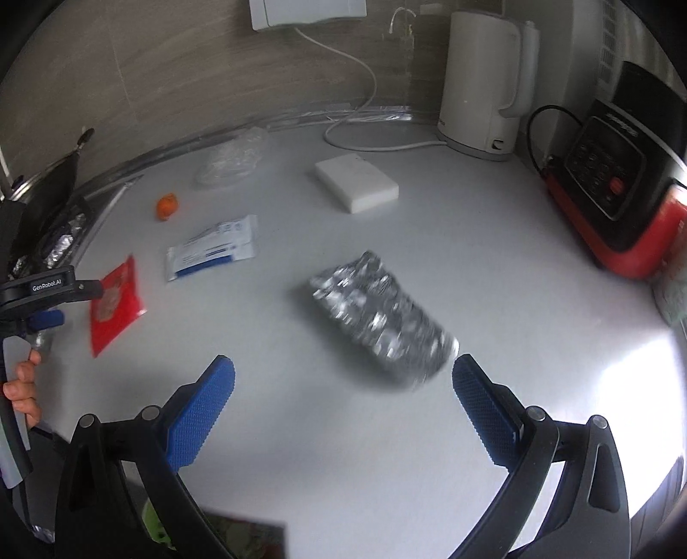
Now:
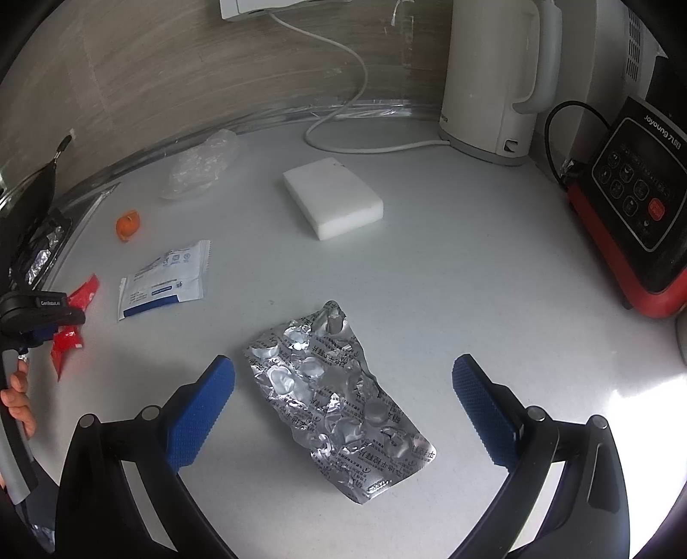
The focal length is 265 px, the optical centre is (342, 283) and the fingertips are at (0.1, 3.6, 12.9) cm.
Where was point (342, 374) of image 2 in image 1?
[381, 299]
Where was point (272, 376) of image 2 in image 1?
[329, 301]
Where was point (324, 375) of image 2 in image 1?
[367, 301]
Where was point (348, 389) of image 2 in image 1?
[387, 309]
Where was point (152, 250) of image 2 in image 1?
[198, 224]
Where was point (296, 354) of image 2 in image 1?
[344, 288]
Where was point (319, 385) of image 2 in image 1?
[364, 308]
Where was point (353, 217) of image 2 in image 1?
[377, 196]
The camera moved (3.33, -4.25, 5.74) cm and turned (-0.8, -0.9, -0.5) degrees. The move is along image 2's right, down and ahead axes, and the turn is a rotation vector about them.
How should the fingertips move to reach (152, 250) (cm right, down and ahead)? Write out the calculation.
Same point in image 1: (198, 224)
Lens distortion: too large to triangulate
Depth by eye ~ 23.6 cm
Right of the camera ~ -21.0 cm
Down from the camera ~ -3.6 cm
From the fingertips = (right, down, depth) - fingertips = (-21.0, -3.6, 23.6) - (0.1, 3.6, 12.9) = (-21.1, -7.2, 10.7) cm
Would the fingertips close on that exact spot? no
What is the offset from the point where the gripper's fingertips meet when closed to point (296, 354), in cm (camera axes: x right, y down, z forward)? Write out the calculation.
Same point in image 1: (344, 288)
Lens distortion: small
Corrected for the turn = (344, 288) rotated by (0.8, 0.9, 0.5) degrees = (348, 284)
Shift in y = 284 - 354 = -70 px
Pixels from centre = 284 - 283 = 1 px
Depth = (focal length * move down - pixels from centre * move ahead) / shift = (265 * (-4.25) - 1 * 5.74) / (-70) = (-1126.25 - 5.74) / (-70) = -1131.99 / (-70) = 16.2 cm
Right of the camera ~ -3.0 cm
Down from the camera ~ 4.5 cm
From the fingertips = (right, down, depth) - fingertips = (-3.0, 4.5, 16.2) - (0.1, 3.6, 12.9) = (-3.1, 0.9, 3.3) cm
Would the fingertips close on that exact spot? no
